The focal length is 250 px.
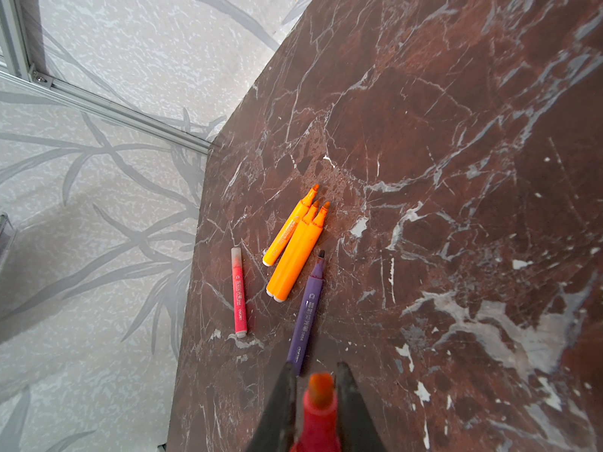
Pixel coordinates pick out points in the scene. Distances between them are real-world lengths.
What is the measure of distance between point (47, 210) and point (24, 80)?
0.27 metres

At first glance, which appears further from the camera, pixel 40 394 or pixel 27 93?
pixel 27 93

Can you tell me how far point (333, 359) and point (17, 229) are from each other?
685 mm

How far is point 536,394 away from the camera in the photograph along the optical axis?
4.65 inches

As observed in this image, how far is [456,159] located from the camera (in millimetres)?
171

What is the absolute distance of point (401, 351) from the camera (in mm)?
176

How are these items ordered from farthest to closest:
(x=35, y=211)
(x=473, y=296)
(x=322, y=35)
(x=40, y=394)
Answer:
(x=35, y=211)
(x=40, y=394)
(x=322, y=35)
(x=473, y=296)

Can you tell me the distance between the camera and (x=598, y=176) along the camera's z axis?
0.12 m

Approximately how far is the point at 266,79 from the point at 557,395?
541 mm

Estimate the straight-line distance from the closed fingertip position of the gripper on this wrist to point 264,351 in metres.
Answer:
0.25

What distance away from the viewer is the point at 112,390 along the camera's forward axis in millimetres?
566

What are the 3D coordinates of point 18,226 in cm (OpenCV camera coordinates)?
(-57.2, 0.0, 54.0)

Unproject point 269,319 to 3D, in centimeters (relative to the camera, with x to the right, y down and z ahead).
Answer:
(-4.0, 11.0, 32.2)

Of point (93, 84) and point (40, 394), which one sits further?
point (93, 84)

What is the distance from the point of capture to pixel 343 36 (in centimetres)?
31.0

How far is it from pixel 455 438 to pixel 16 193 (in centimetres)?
80.7

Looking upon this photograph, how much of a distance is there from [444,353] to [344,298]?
0.297 ft

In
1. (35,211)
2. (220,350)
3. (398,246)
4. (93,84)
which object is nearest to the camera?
(398,246)

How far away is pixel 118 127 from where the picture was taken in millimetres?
685

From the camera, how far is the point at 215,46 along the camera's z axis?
1.721ft

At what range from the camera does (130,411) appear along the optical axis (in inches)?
22.61

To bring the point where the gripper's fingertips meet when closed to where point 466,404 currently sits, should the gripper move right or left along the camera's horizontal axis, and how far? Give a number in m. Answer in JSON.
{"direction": "right", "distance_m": 0.091}

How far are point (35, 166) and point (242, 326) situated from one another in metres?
0.59

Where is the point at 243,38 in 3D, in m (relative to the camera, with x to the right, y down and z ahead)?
(-0.111, -0.342, 0.504)

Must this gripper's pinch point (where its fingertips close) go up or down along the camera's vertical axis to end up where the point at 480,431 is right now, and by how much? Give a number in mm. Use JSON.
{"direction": "down", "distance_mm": 53}

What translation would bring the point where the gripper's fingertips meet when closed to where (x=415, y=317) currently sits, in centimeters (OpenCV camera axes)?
(7.6, 0.9, 7.9)

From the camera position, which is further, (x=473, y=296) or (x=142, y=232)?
(x=142, y=232)
